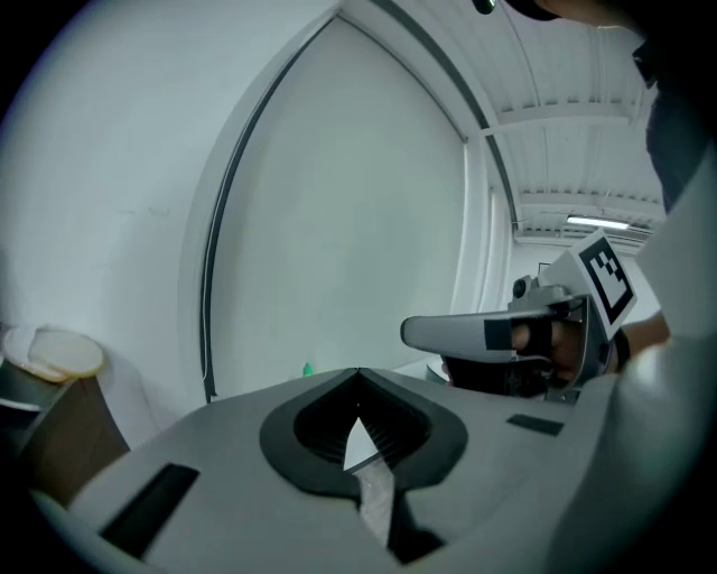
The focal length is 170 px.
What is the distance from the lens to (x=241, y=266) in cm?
44.8

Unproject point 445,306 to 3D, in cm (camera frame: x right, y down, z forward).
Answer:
(69.2, 16.7, 126.6)

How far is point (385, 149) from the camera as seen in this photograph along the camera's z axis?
696 millimetres

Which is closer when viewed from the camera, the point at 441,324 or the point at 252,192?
the point at 441,324

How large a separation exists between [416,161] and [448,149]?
0.587 meters

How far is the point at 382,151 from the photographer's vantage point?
27.02 inches

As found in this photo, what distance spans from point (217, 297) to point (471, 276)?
1563 millimetres

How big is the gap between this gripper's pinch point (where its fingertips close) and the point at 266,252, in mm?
506

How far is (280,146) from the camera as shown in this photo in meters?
0.439

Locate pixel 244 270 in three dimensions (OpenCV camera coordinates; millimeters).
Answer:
(-346, -46, 456)

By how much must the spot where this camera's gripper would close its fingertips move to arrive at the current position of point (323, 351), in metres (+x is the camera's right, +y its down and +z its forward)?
(-0.155, 0.217, 0.553)

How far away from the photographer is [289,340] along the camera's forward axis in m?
0.574

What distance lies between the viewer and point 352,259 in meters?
0.680

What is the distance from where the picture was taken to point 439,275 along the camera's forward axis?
1.133 meters

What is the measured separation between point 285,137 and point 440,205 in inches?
39.98

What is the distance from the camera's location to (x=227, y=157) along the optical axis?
346 mm

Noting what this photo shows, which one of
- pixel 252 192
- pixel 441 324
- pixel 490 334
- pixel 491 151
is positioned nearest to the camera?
pixel 490 334

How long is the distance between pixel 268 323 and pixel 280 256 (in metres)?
0.229

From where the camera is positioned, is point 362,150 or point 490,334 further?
point 362,150

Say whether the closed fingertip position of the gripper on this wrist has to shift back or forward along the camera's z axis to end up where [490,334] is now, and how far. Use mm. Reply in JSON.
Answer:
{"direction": "back", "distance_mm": 21}

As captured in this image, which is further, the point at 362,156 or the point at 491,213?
the point at 491,213

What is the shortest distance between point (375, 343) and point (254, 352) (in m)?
0.557

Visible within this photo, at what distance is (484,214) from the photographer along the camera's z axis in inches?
47.49

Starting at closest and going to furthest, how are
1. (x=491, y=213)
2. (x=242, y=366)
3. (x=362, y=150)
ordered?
(x=242, y=366), (x=362, y=150), (x=491, y=213)

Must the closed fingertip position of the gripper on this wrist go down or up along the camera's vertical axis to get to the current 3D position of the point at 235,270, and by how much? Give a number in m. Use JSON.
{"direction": "up", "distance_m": 0.098}

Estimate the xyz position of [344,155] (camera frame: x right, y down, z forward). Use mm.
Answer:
(-58, -525, 581)

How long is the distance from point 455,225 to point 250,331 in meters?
1.478
